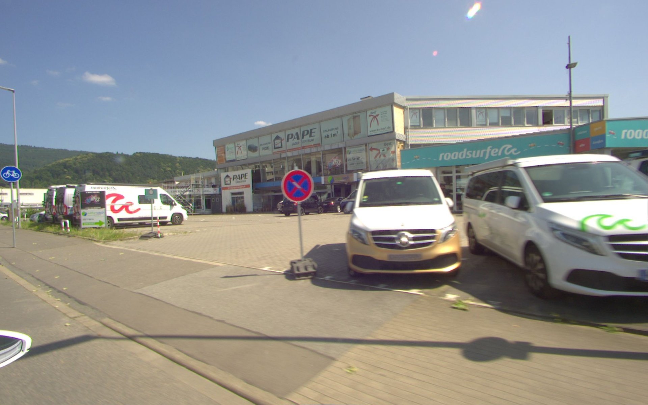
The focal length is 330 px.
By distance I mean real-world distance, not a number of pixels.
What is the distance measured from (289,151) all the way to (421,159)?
2222 centimetres

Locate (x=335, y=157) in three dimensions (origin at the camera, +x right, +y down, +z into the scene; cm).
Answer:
(128, -549, 3663)

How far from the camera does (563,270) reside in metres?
3.94

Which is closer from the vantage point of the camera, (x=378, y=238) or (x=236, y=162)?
(x=378, y=238)

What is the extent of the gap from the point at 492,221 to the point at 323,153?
115 feet

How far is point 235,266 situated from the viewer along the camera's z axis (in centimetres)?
750

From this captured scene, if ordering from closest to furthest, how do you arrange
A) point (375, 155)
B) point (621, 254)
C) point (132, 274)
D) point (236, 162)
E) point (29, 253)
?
point (621, 254)
point (132, 274)
point (29, 253)
point (375, 155)
point (236, 162)

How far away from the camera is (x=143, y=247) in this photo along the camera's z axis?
1108cm

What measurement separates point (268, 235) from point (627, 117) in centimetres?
1854

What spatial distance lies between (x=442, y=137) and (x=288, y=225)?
23078 mm

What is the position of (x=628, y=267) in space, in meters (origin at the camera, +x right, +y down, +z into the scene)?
(3.28, 0.61, 3.57)

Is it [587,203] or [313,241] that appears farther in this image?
[313,241]

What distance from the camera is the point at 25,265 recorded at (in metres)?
9.20

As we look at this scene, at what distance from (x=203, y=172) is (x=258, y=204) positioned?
15752 millimetres

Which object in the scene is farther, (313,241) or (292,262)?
(313,241)

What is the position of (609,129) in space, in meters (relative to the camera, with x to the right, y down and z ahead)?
(14.26, -3.81, 16.59)

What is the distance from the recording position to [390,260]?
16.8ft

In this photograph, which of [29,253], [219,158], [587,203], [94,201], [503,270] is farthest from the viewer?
[219,158]

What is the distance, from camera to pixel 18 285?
23.1 feet

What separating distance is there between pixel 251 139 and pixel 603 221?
44596 millimetres

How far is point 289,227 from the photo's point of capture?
16.2 metres

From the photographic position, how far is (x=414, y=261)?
495cm

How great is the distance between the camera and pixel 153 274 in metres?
7.24
